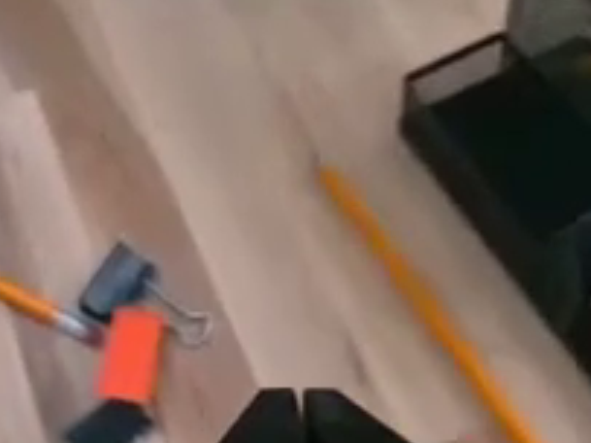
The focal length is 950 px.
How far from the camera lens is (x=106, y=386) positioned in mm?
362

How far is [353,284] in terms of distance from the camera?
0.404 metres

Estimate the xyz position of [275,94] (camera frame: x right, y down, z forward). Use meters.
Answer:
(-0.011, -0.061, 0.462)

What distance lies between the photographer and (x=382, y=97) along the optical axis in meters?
0.457

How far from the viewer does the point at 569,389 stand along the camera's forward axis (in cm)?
37.5

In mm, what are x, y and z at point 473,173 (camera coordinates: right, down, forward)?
(74, -20, 406)

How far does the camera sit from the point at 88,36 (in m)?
0.488

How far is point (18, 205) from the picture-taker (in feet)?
1.423

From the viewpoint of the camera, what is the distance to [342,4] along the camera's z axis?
1.609ft

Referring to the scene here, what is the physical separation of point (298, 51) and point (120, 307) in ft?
0.530

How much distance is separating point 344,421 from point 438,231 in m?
0.328

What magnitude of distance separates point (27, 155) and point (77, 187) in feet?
0.110

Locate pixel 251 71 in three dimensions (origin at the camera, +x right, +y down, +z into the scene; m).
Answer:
(-0.023, -0.074, 0.470)

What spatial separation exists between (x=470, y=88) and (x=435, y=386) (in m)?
0.143

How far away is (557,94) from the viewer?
420 millimetres

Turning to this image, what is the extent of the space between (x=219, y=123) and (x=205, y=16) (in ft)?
0.234

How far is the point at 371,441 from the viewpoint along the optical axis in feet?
0.293
